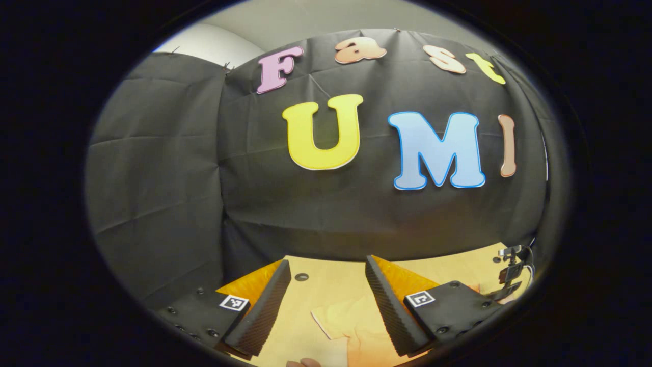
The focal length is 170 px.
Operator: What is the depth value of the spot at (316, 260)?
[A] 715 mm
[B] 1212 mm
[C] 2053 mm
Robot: [A] 715 mm
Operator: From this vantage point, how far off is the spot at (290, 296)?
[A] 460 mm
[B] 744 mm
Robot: [A] 460 mm
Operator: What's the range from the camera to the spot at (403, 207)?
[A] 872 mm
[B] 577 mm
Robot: [B] 577 mm
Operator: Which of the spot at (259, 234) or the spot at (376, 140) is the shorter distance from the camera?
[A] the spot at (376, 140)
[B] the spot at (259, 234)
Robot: [A] the spot at (376, 140)
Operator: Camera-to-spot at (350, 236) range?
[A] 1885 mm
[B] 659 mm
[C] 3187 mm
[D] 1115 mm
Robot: [B] 659 mm
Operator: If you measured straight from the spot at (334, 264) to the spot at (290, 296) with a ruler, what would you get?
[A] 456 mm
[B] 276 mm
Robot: [B] 276 mm
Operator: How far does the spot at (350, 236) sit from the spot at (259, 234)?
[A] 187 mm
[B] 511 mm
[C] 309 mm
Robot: [B] 511 mm
